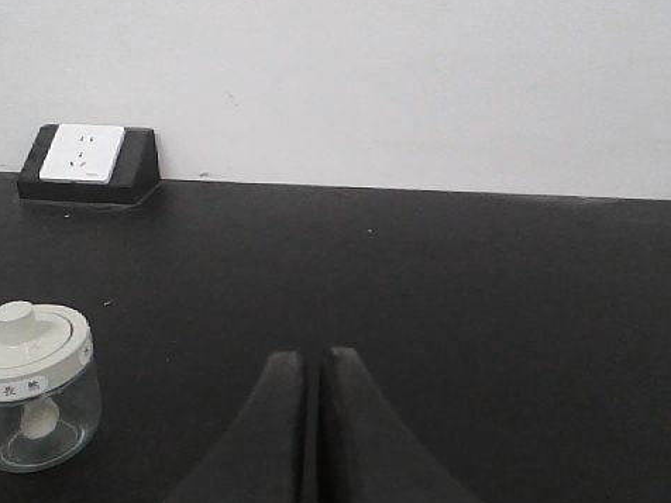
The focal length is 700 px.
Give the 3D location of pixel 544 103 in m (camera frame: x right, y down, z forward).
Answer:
(0.244, -0.173, 0.804)

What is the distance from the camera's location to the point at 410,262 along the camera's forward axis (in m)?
0.69

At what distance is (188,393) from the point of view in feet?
1.64

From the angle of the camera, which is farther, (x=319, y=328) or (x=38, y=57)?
(x=38, y=57)

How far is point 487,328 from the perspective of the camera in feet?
1.91

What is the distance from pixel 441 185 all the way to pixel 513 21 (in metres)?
0.21

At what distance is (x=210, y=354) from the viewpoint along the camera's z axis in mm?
543

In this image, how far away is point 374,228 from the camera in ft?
2.48

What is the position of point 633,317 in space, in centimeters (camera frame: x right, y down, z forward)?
(25.5, 5.7, 60.2)

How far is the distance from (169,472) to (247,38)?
0.53 meters

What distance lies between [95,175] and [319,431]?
2.477 ft

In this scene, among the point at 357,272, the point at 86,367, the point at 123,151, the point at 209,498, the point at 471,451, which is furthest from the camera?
the point at 123,151

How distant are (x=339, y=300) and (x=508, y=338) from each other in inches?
5.86

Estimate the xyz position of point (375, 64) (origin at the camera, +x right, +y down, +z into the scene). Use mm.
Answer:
(47, -220, 797)

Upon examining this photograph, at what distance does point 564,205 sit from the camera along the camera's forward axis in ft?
2.71

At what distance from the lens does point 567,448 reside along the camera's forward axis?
1.493ft

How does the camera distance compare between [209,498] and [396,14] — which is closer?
[209,498]

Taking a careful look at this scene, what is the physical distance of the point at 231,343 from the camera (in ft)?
1.83

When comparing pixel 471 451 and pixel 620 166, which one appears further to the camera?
pixel 620 166

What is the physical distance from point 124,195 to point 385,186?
32.0 cm

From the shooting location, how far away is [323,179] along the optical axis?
872 mm

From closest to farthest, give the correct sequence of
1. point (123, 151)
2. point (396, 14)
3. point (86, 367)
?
point (86, 367)
point (396, 14)
point (123, 151)

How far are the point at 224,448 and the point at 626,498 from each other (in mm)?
403
